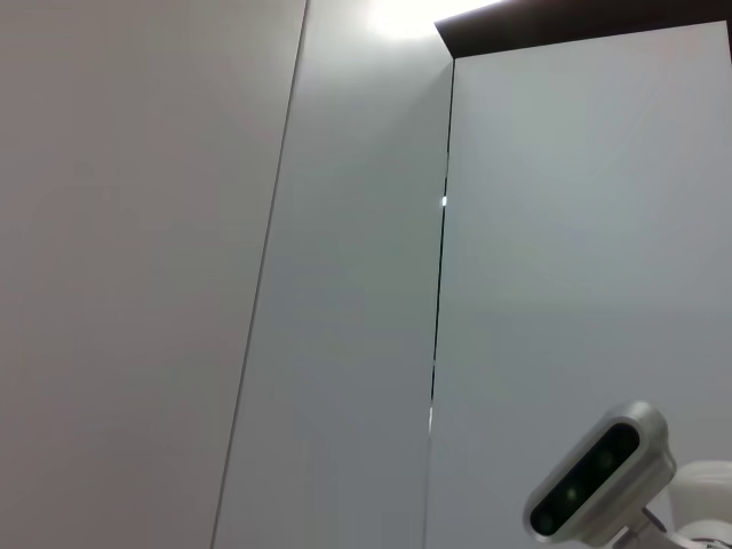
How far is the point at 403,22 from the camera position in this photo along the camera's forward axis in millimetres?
1010

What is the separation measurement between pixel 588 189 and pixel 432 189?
0.227 metres

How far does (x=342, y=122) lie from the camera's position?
2.622ft

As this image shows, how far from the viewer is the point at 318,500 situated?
2.213ft

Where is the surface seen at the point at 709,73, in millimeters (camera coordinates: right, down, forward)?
(499, -290, 1000)

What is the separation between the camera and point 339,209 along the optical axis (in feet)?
2.542

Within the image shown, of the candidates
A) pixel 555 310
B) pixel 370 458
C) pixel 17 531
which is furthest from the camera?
pixel 555 310

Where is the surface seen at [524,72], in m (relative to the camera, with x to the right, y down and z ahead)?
(0.272, -0.337, 1.151)

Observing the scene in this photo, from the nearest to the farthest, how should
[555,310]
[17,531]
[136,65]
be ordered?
[17,531], [136,65], [555,310]

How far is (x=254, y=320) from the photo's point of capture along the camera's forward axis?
1.991 ft

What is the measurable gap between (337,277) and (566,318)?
365 millimetres

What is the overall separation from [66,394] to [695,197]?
32.60 inches

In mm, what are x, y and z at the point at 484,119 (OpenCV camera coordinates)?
(207, -261, 1150)

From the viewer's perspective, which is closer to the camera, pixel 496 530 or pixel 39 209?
pixel 39 209

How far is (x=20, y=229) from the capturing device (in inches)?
15.83

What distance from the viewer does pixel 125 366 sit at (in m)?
0.464

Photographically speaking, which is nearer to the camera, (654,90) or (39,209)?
(39,209)

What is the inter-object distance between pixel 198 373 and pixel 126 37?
247mm

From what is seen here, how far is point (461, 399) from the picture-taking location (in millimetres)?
974

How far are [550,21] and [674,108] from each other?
1.486 meters

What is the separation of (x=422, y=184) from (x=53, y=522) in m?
0.741

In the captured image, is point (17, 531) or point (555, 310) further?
point (555, 310)

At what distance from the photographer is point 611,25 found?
89.99 inches
